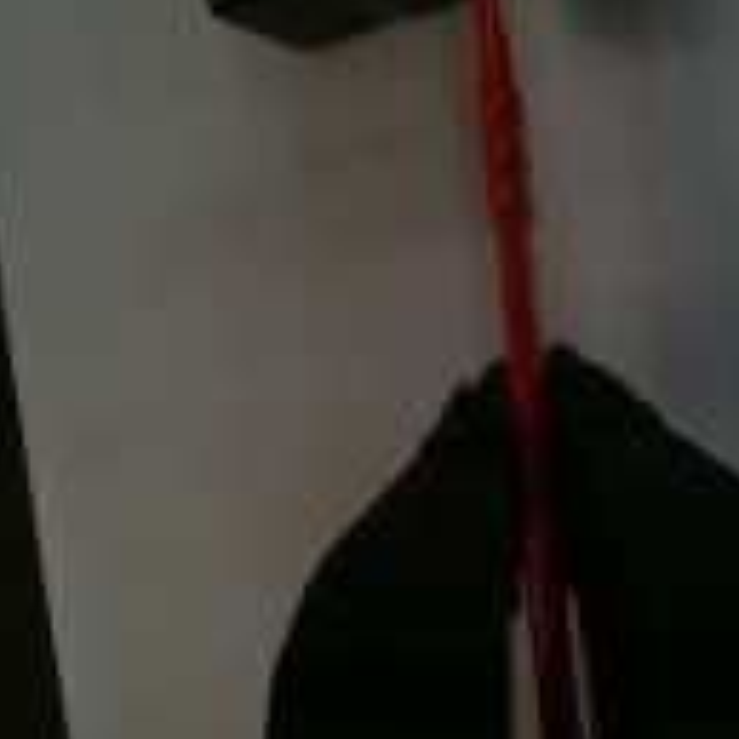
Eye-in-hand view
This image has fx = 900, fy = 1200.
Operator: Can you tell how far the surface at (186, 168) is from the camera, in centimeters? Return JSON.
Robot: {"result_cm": 20.6}
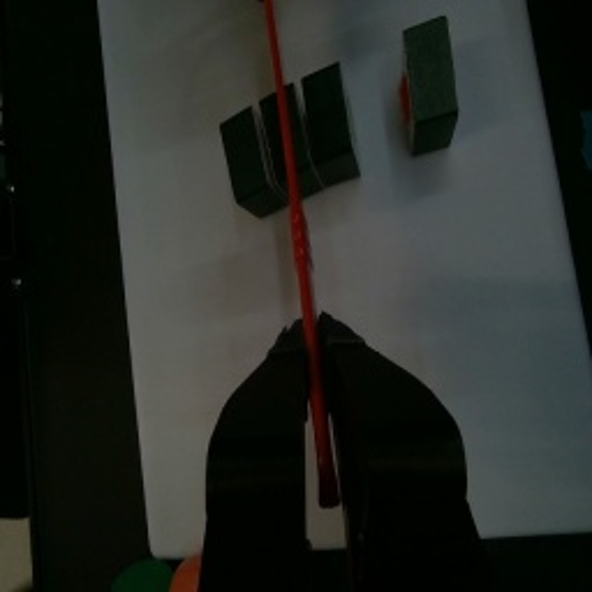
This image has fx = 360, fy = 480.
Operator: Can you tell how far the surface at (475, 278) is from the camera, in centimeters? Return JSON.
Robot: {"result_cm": 20.4}
